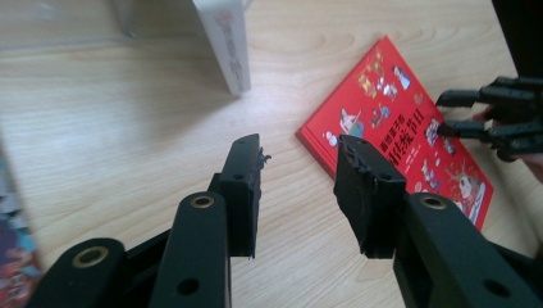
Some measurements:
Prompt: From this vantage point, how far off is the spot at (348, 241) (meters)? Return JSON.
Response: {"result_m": 0.247}

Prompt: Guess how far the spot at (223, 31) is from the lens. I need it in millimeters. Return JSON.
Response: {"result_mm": 123}

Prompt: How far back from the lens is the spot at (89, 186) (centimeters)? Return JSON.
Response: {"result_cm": 16.5}

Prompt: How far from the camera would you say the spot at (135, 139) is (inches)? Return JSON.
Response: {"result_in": 7.1}

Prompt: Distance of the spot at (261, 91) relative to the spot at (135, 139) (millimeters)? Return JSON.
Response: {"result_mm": 105}

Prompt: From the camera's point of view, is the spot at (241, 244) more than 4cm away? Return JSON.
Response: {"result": true}

